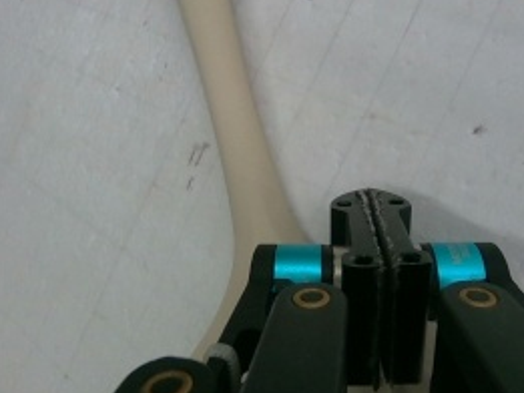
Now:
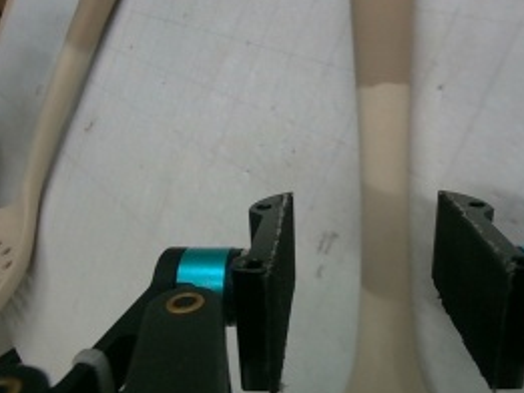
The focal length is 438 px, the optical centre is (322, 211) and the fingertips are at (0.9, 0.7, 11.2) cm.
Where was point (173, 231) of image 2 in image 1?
[32, 157]
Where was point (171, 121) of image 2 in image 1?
[31, 39]
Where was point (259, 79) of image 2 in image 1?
out of view
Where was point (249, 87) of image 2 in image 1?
[121, 1]
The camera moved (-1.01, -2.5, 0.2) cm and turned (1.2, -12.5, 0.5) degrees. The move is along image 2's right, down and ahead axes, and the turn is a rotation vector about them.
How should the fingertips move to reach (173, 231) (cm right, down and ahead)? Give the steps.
Same point in image 1: (32, 157)
Lens distortion: small
With the camera's turn undone = (32, 157) rotated by (-1.2, 12.5, -0.5) degrees = (154, 173)
Parallax in y = 173 - 231 = -58 px
Pixels from centre = 173 - 211 = -38 px
Depth = (focal length * move down - pixels from centre * move ahead) / parallax = (438 * (-2.5) - (-38) * 0.2) / (-58) = (-1095 - (-7.6)) / (-58) = -1087.4 / (-58) = 18.7 cm
Right of the camera = (x - centre x) * depth / focal length = (173 - 322) * 18.7 / 438 = -6.4 cm
Down from the camera = (y - centre y) * depth / focal length = (231 - 211) * 18.7 / 438 = 0.9 cm
From the fingertips = (right, down, depth) - fingertips = (-6.4, 0.9, 18.7) - (0.9, 0.7, 11.2) = (-7.3, 0.2, 7.5) cm
If I closed now, would that point be between the fingertips? no
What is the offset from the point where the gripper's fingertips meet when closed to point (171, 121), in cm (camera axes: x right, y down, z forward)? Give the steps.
Same point in image 1: (31, 39)
Lens distortion: small
With the camera's turn undone = (31, 39) rotated by (-1.2, 12.5, -0.5) degrees = (153, 69)
Parallax in y = 69 - 121 = -52 px
Pixels from centre = 69 - 211 = -142 px
Depth = (focal length * move down - pixels from centre * move ahead) / parallax = (438 * (-2.5) - (-142) * 0.2) / (-52) = (-1095 - (-28.4)) / (-52) = -1066.6 / (-52) = 20.5 cm
Right of the camera = (x - centre x) * depth / focal length = (171 - 322) * 20.5 / 438 = -7.1 cm
Down from the camera = (y - centre y) * depth / focal length = (121 - 211) * 20.5 / 438 = -4.2 cm
From the fingertips = (right, down, depth) - fingertips = (-7.1, -4.2, 20.5) - (0.9, 0.7, 11.2) = (-8.0, -4.9, 9.3) cm
If I closed now, would that point be between the fingertips? no
